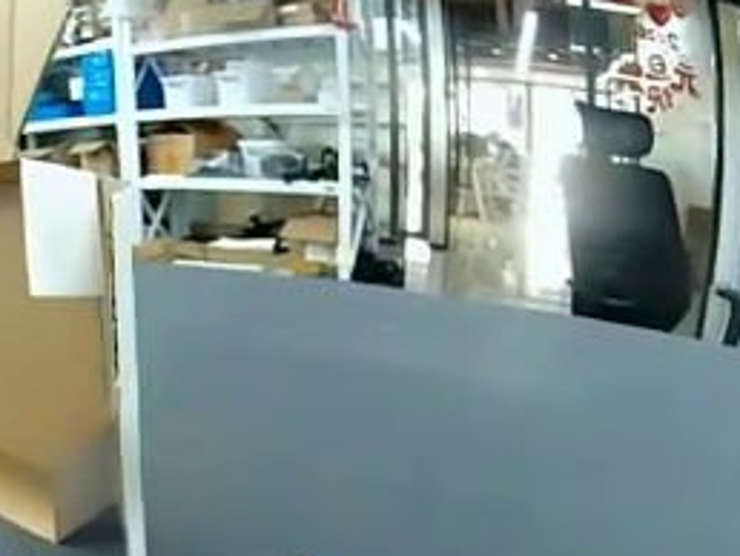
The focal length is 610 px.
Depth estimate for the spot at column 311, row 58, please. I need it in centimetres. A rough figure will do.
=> 270 centimetres.
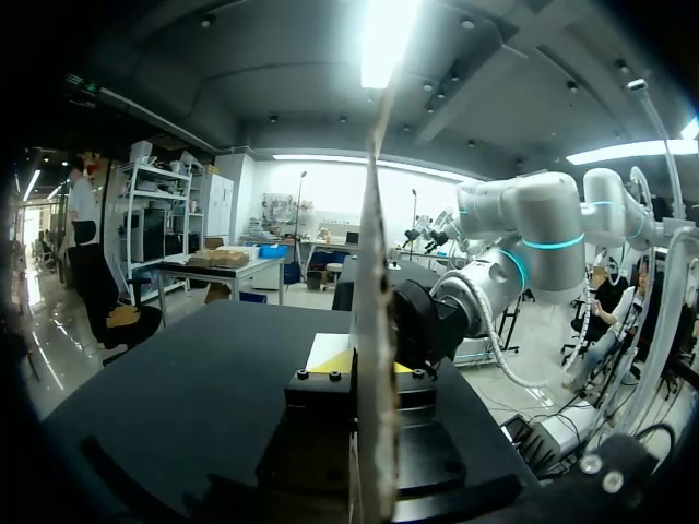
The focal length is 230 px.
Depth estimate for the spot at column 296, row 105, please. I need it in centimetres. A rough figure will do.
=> 320 centimetres.
